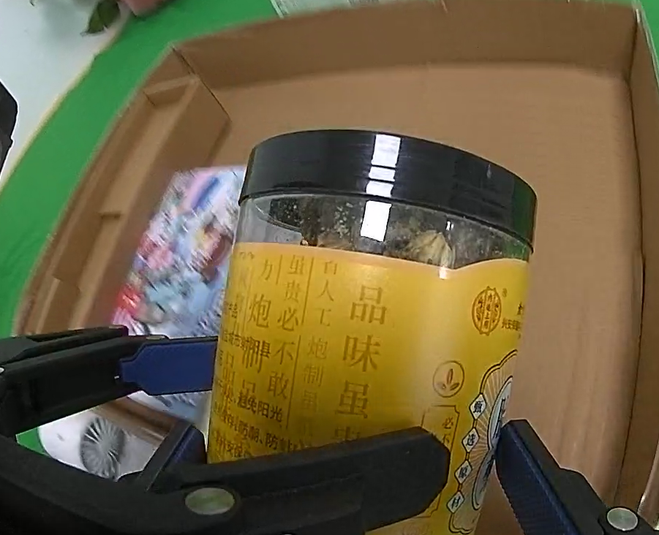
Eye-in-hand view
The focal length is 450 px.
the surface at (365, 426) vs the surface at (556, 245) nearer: surface at (365, 426)
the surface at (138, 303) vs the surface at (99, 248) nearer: surface at (138, 303)
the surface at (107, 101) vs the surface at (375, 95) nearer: surface at (375, 95)
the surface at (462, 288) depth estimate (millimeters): 98
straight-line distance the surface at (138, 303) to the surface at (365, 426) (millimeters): 263
